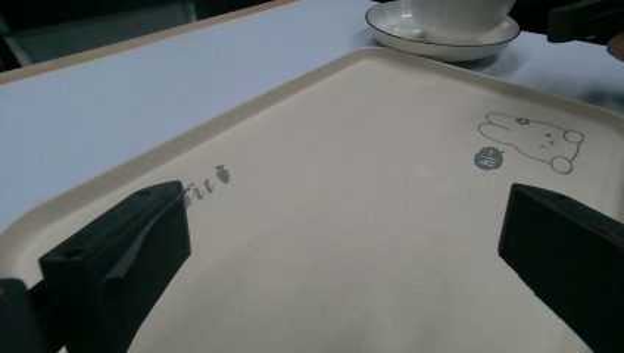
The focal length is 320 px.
est. distance the rabbit drawing near 532,140 to the point at 81,96 (centimeters) ... 48.3
distance from camera to the point at 502,169 (centimeters) ... 24.9
